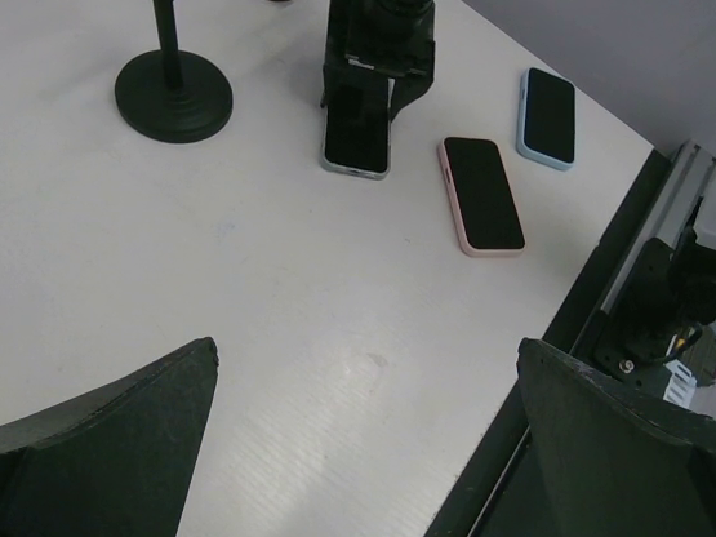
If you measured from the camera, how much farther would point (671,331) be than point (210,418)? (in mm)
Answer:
Roughly 95 mm
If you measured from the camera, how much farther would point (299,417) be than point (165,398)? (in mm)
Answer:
Roughly 302 mm
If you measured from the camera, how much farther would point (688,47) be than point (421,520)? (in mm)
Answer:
Roughly 228 mm
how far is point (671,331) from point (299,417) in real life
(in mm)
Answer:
Roughly 377 mm
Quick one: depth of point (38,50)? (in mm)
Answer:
Roughly 515 mm
